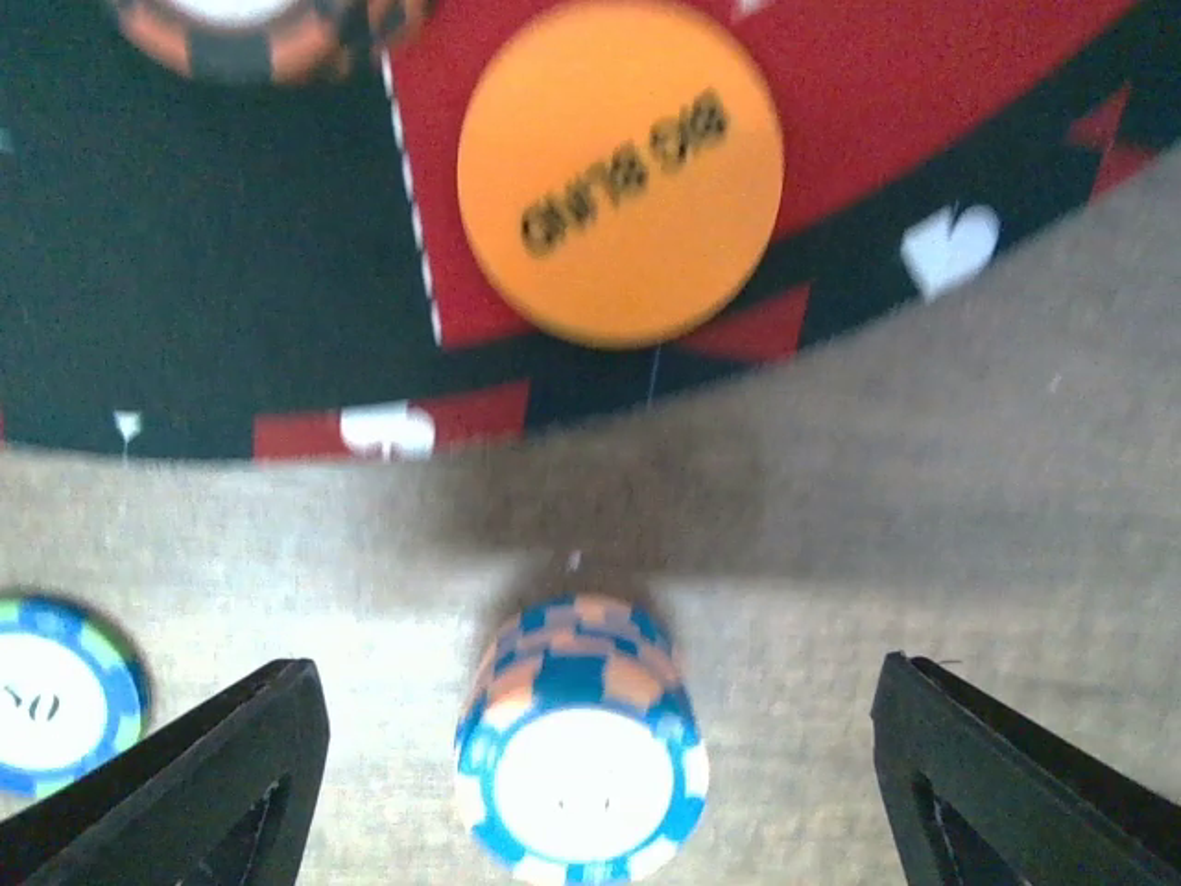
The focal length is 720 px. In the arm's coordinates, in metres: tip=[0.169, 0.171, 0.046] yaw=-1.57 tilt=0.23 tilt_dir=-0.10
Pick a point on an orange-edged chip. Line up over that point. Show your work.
Orange-edged chip: at (224, 41)
Spot straight below the gripper: (595, 631)
Error right in the image ≈ -0.049 m
Error up in the image ≈ 0.085 m
Image right, in the arm's axes = (cos(yaw), sin(yaw)) = (cos(-1.57), sin(-1.57)) = (0.001, -1.000)
Image up, in the arm's axes = (-sin(yaw), cos(yaw)) = (1.000, 0.001)
Move = error right · image right + error up · image up = -0.049 · (0.001, -1.000) + 0.085 · (1.000, 0.001) = (0.085, 0.049) m
Target = tip + move = (0.169, 0.171) + (0.085, 0.049) = (0.254, 0.220) m
Distance to move = √(0.085² + 0.049²) = 0.098 m
Lined up to begin with (within 0.02 m)? 0.098 ≥ 0.02, so no
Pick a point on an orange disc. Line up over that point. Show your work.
Orange disc: at (620, 174)
Spot straight below the gripper: (595, 631)
Error right in the image ≈ 0.004 m
Error up in the image ≈ 0.070 m
Image right, in the arm's axes = (cos(yaw), sin(yaw)) = (cos(-1.57), sin(-1.57)) = (0.001, -1.000)
Image up, in the arm's axes = (-sin(yaw), cos(yaw)) = (1.000, 0.001)
Move = error right · image right + error up · image up = 0.004 · (0.001, -1.000) + 0.070 · (1.000, 0.001) = (0.070, -0.004) m
Target = tip + move = (0.169, 0.171) + (0.070, -0.004) = (0.239, 0.167) m
Distance to move = √(0.070² + (-0.004)²) = 0.070 m
Lined up to begin with (within 0.02 m)? 0.070 ≥ 0.02, so no
